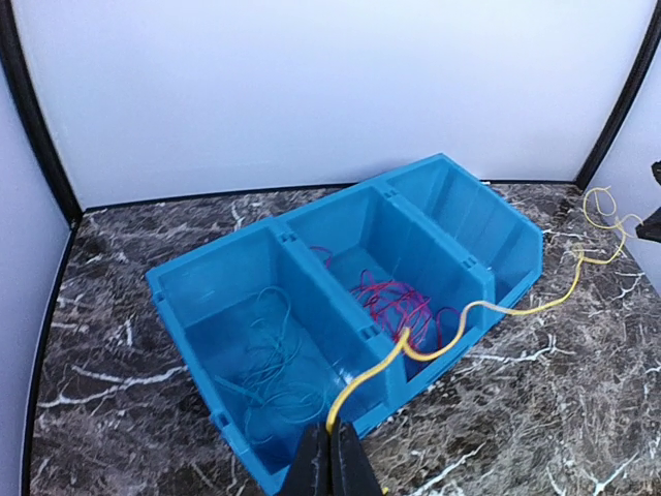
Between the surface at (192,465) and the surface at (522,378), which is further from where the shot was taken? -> the surface at (522,378)
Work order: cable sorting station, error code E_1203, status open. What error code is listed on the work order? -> The error code listed is E_1203.
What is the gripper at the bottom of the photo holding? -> A yellow string
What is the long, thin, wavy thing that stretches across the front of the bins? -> It is a yellow string or cord.
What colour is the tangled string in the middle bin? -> The string in the middle bin is pinkish red.
